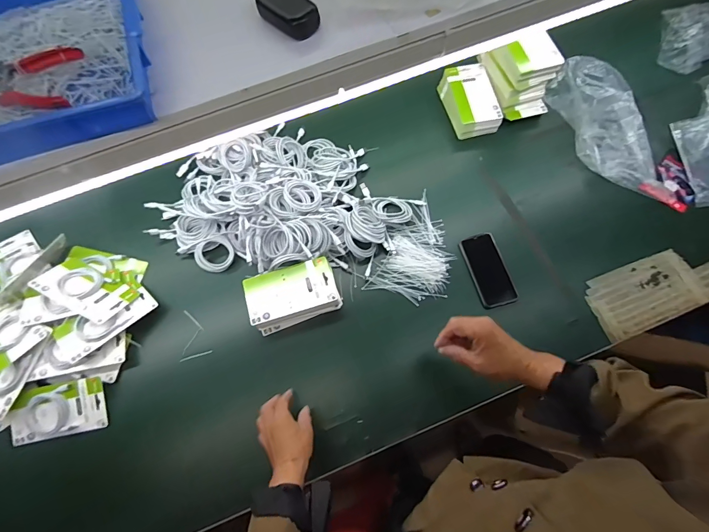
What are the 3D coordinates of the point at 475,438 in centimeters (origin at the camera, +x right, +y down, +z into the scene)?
(37.1, 52.9, 113.3)

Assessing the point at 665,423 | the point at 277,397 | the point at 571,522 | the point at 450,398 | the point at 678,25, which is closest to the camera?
the point at 571,522

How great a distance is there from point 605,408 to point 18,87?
2.598ft

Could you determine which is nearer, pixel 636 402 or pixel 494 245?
pixel 636 402

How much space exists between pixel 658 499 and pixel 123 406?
0.883 metres

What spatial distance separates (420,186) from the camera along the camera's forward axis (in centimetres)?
98.5

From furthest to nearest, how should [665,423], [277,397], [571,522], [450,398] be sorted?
[450,398] > [277,397] > [665,423] > [571,522]

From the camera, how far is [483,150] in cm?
110.4

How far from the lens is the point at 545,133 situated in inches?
37.63

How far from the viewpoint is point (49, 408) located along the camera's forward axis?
2.352ft

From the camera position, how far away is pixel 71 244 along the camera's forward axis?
85.9 cm

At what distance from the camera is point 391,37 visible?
47.7 cm

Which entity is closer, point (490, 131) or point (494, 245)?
point (494, 245)

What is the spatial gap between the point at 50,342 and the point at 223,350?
12.67 inches

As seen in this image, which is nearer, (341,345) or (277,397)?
(277,397)

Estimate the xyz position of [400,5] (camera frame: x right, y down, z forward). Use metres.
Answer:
(0.059, -0.333, 0.471)

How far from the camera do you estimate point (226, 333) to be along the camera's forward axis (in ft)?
2.686

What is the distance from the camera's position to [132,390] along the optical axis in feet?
2.554

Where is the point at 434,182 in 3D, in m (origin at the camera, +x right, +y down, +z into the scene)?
(0.209, -0.220, 0.967)

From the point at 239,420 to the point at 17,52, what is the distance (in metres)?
0.754

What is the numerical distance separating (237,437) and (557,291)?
2.541ft

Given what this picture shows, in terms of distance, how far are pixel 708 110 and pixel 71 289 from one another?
4.732 ft

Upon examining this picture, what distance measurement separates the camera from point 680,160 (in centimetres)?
83.6
